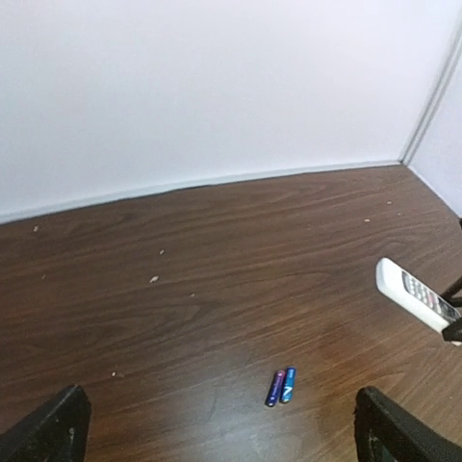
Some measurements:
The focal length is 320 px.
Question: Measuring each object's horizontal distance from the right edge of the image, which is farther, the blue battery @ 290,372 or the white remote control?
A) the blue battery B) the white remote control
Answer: A

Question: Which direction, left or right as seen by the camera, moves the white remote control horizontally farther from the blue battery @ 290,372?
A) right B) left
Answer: A

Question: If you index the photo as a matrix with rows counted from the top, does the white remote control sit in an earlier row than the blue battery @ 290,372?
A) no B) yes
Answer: B

